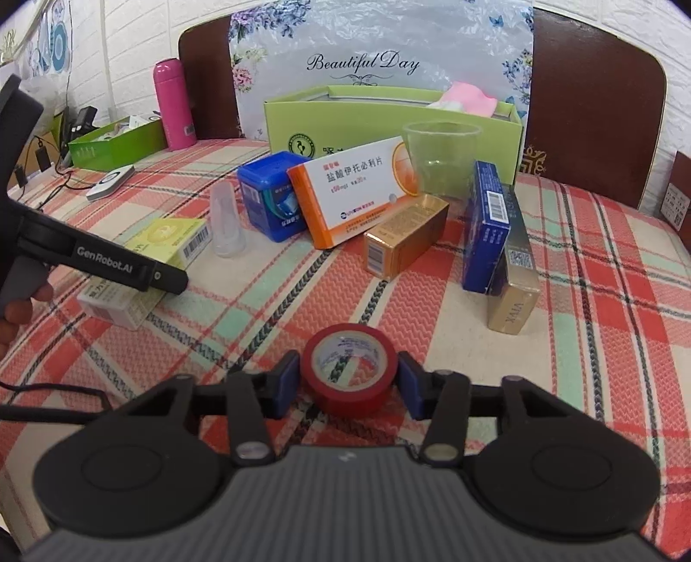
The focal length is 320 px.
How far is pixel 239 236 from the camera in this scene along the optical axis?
251mm

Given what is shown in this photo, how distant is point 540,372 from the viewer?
6.14 inches

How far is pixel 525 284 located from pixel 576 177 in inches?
13.10

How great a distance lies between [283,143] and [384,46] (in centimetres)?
21.0

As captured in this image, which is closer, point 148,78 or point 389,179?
point 389,179

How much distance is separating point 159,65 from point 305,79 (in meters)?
0.31

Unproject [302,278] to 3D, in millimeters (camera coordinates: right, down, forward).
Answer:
(-30, -1, 223)

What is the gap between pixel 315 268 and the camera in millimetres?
230

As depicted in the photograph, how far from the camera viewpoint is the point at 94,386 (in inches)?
5.78

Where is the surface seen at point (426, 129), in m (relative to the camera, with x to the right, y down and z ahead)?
(0.072, -0.134, 0.259)

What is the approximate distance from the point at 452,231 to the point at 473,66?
26.0 cm

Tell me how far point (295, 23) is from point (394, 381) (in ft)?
1.69

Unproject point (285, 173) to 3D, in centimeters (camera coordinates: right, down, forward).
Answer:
(-4.6, -8.2, 23.4)

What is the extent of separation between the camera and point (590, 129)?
0.998 feet

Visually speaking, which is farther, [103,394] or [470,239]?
[470,239]

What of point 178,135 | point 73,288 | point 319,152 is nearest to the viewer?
point 73,288

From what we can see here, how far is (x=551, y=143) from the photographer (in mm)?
345

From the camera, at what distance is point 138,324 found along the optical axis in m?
0.19

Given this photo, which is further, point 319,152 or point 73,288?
point 319,152

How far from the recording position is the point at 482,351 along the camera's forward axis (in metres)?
0.17

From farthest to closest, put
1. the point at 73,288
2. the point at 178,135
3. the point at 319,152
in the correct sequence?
the point at 178,135 → the point at 319,152 → the point at 73,288

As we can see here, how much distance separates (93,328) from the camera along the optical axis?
184mm

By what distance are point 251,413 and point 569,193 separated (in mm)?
418
